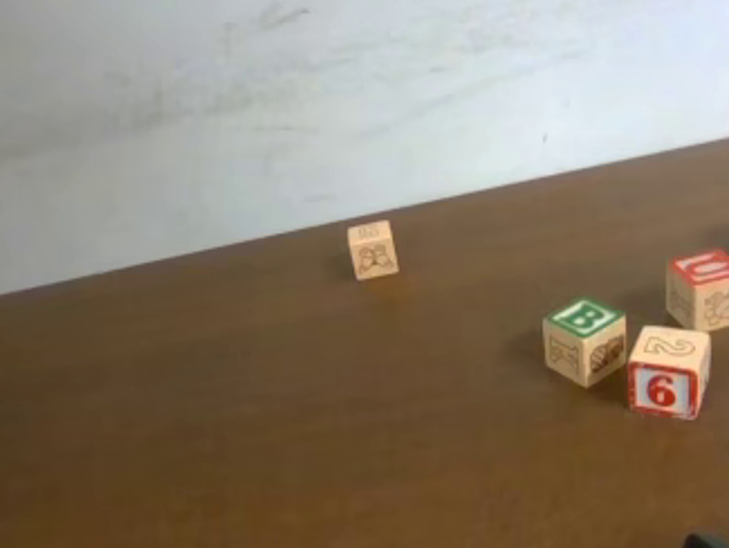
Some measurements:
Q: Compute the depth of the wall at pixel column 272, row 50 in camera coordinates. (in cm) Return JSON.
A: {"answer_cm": 56.5}
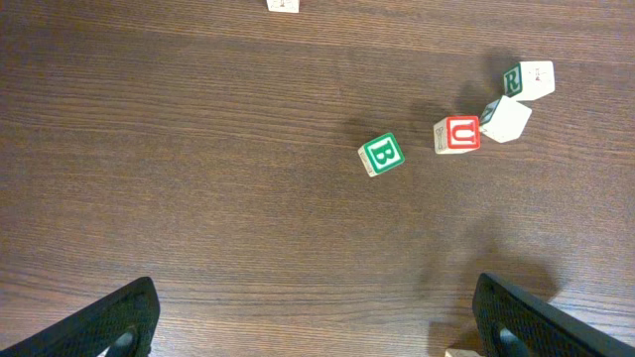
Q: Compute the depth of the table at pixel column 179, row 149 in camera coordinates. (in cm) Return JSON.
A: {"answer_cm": 31.9}
